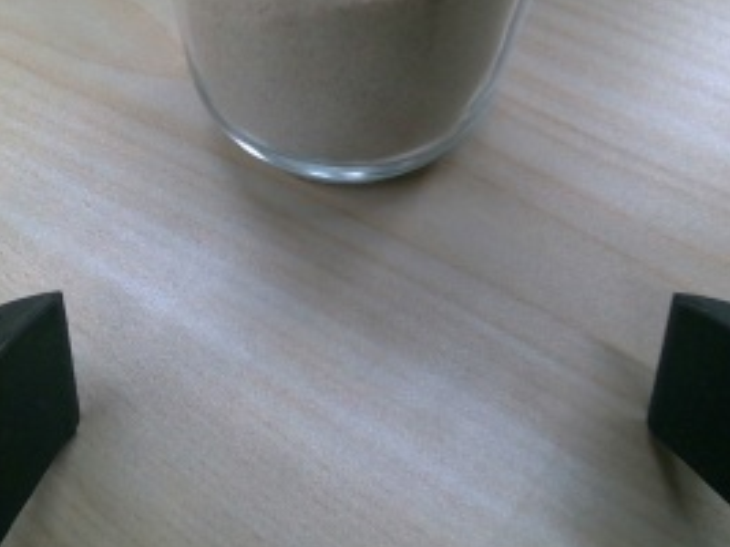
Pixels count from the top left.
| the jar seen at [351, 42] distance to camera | 0.11 m |
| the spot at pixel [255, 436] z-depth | 0.12 m |
